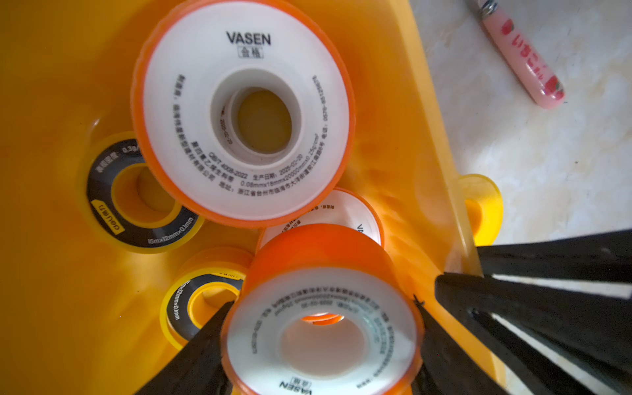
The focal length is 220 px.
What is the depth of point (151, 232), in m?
0.104
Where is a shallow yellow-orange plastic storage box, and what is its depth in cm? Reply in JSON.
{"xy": [84, 342], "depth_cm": 8.5}
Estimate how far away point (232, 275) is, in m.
0.115
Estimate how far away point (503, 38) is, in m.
0.135
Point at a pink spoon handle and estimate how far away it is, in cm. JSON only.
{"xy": [536, 76], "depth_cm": 14.3}
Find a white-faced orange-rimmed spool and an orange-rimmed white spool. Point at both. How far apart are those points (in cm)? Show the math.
White-faced orange-rimmed spool: at (321, 268), depth: about 6.4 cm
Orange-rimmed white spool: at (222, 50), depth: about 6.8 cm
Gap in the image plane: about 6.8 cm
Depth gap = 6.8 - 6.4 = 0.4 cm
Straight-line distance = sqrt(gap in the image plane^2 + depth gap^2) = sqrt(6.8^2 + 0.4^2) = 6.8 cm
